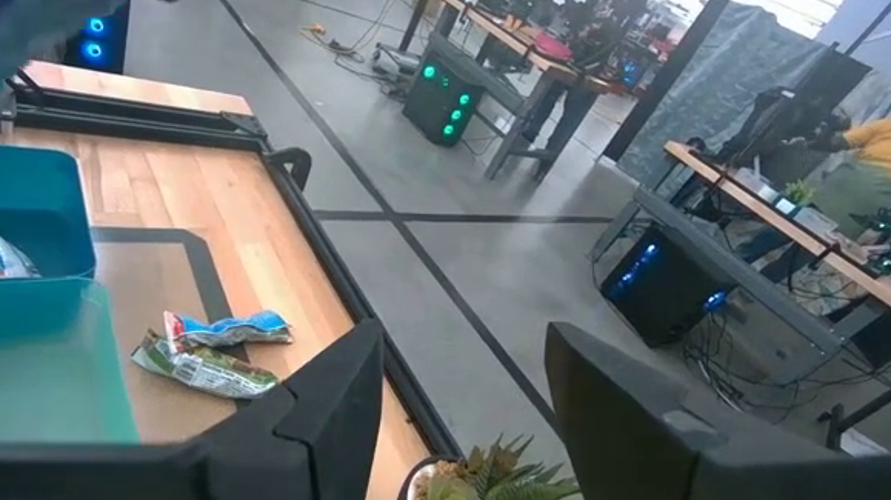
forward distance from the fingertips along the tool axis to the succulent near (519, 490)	0.194m
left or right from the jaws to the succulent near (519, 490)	right
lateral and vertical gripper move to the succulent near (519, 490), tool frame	right by 0.072m and down by 0.237m
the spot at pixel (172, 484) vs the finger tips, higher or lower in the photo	lower
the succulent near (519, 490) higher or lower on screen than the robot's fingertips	lower
